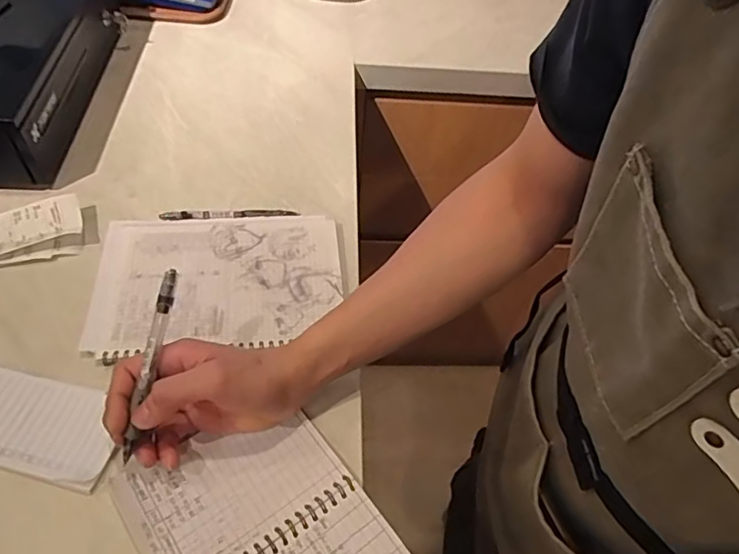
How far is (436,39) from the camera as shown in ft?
2.72

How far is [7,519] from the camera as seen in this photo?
0.39 m

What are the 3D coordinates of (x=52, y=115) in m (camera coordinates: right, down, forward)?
(-0.330, -0.168, 0.587)

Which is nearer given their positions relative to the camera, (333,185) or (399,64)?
(333,185)

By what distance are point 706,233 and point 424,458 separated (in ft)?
4.10

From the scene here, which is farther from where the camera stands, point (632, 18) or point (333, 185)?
point (333, 185)

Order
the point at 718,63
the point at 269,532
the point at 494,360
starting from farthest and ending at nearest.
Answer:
the point at 494,360 → the point at 269,532 → the point at 718,63

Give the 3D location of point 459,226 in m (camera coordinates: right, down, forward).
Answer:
(0.069, -0.039, 0.424)

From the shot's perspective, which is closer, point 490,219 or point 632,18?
point 632,18

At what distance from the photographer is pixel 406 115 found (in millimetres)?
871

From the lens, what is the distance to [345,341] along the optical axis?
0.42 m

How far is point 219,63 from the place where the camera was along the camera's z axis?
75.4cm

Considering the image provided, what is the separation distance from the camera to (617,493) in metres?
0.35

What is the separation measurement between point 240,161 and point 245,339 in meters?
0.24

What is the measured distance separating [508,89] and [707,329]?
670 millimetres

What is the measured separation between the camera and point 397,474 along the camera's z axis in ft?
4.46

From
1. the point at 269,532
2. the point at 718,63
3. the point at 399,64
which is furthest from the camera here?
the point at 399,64

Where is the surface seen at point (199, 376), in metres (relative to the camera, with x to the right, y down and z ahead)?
(-0.115, 0.068, 0.380)

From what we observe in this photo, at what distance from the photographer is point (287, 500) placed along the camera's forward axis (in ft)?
1.34

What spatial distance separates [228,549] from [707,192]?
0.36 meters

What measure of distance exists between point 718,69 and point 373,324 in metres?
0.28

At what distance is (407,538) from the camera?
1312 mm

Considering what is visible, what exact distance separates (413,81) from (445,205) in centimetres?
42.6
